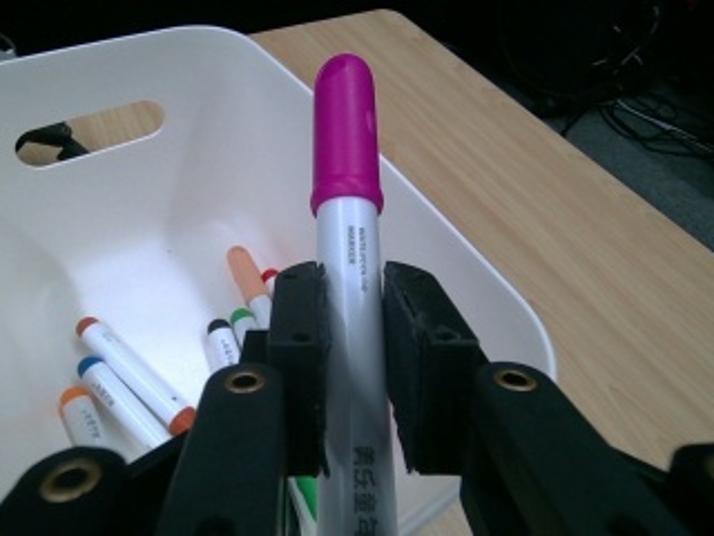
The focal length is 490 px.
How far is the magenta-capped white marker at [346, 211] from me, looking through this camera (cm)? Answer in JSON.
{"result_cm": 10.3}
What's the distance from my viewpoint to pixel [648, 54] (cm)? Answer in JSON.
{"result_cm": 174.6}
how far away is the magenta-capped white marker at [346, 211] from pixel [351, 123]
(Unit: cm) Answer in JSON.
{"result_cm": 2.8}
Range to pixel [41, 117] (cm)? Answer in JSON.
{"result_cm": 23.2}
